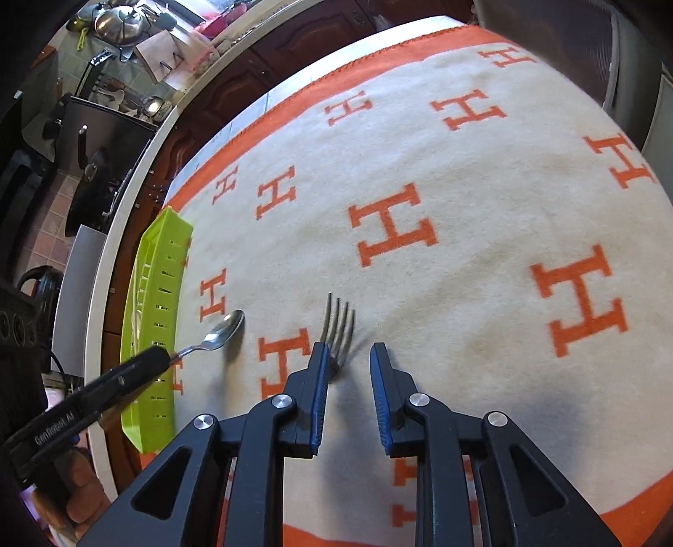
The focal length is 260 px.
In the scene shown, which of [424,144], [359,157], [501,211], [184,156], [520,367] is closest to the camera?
[520,367]

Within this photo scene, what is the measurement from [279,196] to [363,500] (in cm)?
23.0

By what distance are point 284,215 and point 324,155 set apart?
6.1cm

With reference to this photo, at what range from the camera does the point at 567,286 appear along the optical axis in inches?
3.50

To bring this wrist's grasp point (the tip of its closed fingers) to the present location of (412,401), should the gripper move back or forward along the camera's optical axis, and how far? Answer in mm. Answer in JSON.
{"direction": "back", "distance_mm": 51}

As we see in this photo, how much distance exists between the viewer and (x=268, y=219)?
0.205 m

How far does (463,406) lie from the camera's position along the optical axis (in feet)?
0.330

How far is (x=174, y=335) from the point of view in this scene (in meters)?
0.247

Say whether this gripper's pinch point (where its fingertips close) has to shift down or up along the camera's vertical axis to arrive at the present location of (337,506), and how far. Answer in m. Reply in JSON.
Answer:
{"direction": "down", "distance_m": 0.090}

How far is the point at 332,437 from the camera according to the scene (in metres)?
0.127

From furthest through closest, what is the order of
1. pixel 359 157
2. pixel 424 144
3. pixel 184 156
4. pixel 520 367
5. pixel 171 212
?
pixel 184 156, pixel 171 212, pixel 359 157, pixel 424 144, pixel 520 367

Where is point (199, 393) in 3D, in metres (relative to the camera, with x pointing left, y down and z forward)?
(0.140, 0.097, 0.199)

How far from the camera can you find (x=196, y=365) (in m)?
0.209

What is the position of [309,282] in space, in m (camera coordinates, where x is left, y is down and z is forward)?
(0.025, -0.004, 0.164)

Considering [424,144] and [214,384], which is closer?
[424,144]

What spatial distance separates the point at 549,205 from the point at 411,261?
8.5 cm

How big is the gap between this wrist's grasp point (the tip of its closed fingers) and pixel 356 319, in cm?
2.4

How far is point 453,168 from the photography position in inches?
5.28

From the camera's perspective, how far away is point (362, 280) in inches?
5.70

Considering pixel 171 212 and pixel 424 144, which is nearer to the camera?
pixel 424 144

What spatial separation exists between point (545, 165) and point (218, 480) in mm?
205

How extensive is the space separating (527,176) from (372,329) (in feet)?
0.410

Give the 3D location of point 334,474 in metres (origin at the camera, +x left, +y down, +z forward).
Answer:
(0.008, 0.105, 0.119)

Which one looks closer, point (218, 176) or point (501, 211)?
point (501, 211)

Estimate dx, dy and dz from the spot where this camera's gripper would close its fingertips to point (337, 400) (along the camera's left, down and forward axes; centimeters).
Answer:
(0.7, 2.4, 0.3)

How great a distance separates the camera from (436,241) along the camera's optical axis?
0.129 m

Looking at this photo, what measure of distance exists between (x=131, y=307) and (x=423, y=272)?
0.385 meters
